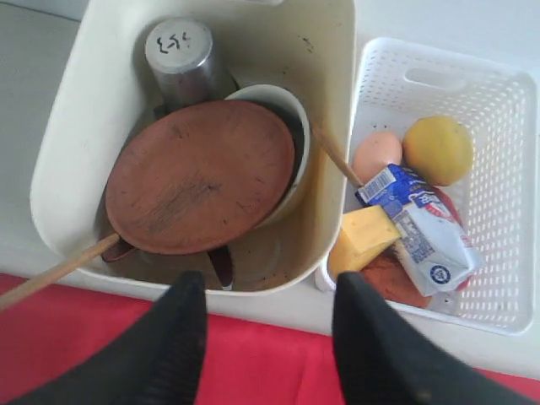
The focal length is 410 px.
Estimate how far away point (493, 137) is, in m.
0.373
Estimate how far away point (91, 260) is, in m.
0.247
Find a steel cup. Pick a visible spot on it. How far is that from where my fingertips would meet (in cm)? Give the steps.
Where the fingertips would meet: at (273, 302), depth ≈ 12.0 cm
Steel cup: at (179, 55), depth ≈ 32.9 cm
Forward = object depth - fingertip depth = 32.9 - 12.0 = 20.9 cm
Right of the fingertips ≈ -7.1 cm
Down from the fingertips ≈ -13.7 cm
Total distance = sqrt(forward^2 + right^2 + down^2) = sqrt(20.9^2 + (-7.1)^2 + (-13.7)^2) = 26.0 cm
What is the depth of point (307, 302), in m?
0.357
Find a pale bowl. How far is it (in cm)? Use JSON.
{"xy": [291, 105], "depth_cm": 31.3}
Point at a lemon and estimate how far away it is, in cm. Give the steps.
Position in the image: (438, 149)
Edges: (412, 124), (467, 173)
Apparent span = sqrt((467 - 412)^2 + (173 - 124)^2) = 74 px
Real span ≈ 6.2 cm
Depth = focal length * real span / apparent span = 410 * 6.2 / 74 = 34.4 cm
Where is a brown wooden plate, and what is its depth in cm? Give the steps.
Position in the image: (201, 176)
Edges: (110, 222), (289, 132)
Apparent span = sqrt((289 - 110)^2 + (222 - 132)^2) = 200 px
Real span ≈ 14.6 cm
Depth = focal length * real span / apparent span = 410 * 14.6 / 200 = 29.9 cm
